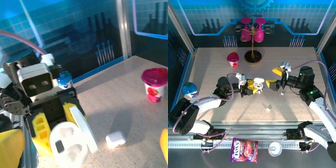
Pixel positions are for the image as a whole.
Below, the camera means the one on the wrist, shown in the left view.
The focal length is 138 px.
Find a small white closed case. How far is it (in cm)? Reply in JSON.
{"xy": [115, 139], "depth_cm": 41.7}
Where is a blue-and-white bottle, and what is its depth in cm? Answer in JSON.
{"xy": [63, 80], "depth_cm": 64.4}
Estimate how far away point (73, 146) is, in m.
0.163
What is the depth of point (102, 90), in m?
0.675
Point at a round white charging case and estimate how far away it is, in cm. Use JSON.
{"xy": [69, 149], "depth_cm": 16.2}
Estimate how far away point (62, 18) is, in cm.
69.6
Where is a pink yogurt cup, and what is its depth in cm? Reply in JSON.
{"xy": [156, 84], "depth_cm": 45.9}
